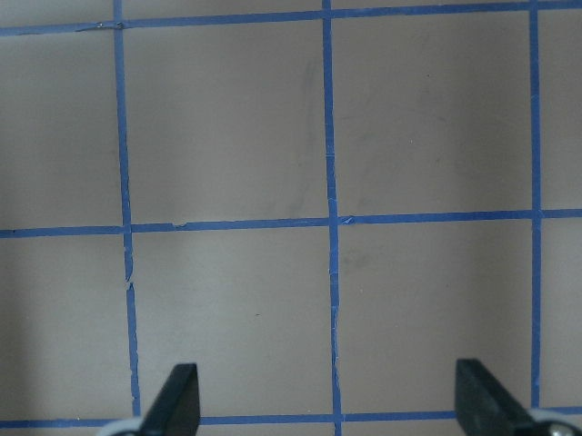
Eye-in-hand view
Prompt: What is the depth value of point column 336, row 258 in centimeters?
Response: 49.8

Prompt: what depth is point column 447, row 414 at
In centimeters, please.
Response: 50.6

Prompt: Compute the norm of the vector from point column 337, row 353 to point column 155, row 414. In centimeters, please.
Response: 41.7

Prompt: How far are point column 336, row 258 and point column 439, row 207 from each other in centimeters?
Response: 13.5

